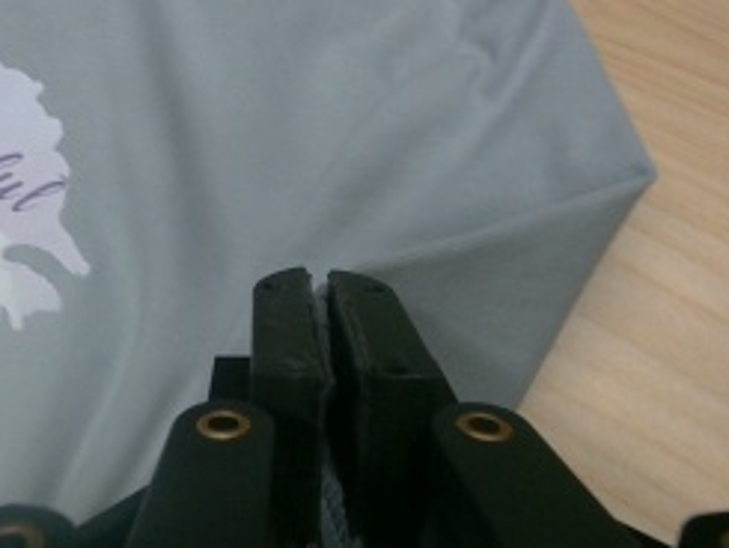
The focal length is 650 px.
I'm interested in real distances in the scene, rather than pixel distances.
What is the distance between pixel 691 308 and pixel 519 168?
5.4 centimetres

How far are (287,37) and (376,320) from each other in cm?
12.6

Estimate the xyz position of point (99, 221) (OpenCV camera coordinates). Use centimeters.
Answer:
(-7.1, -1.4, 16.4)

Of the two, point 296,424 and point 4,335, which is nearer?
point 296,424

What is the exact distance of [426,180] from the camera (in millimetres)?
175

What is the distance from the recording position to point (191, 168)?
172 millimetres

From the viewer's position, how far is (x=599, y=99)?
7.20 inches

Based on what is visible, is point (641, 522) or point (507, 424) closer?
point (507, 424)

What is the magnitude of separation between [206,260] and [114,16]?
3.49 inches

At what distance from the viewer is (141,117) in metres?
0.176

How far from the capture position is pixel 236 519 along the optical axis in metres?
0.057

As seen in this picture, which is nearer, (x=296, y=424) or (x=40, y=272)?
(x=296, y=424)

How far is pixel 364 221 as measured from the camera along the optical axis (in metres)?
0.169

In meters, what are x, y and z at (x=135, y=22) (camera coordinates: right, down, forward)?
(-0.070, -0.077, 0.189)

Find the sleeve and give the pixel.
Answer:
(528, 221)

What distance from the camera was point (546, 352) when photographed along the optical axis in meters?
0.163

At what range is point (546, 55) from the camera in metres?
0.188

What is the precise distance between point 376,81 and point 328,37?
0.82 inches
